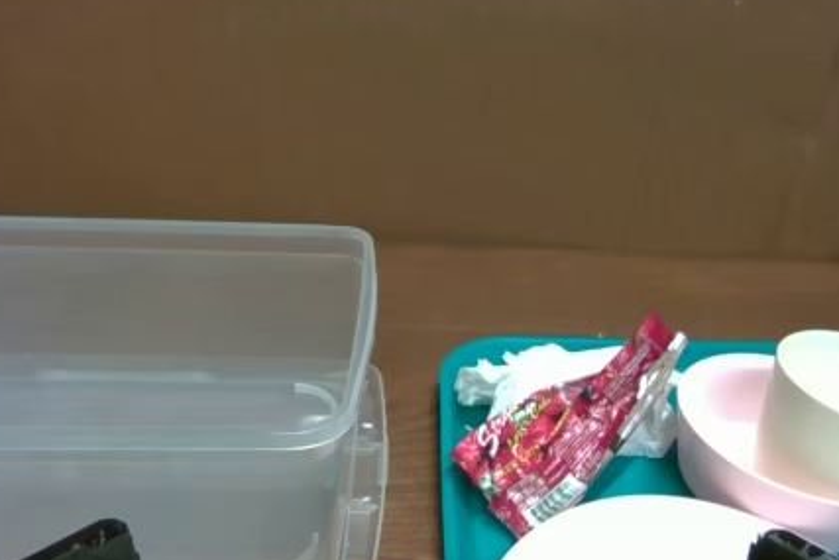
Query: Panning which way, left or right, would be a mistake if you want the pink bowl at [722, 390] centred in the shot?
[1] right [2] left
Result: [2]
Query: Would taping a card over the left half of the image leave the pink bowl at [722, 390] mostly uncovered?
[1] no [2] yes
Result: [2]
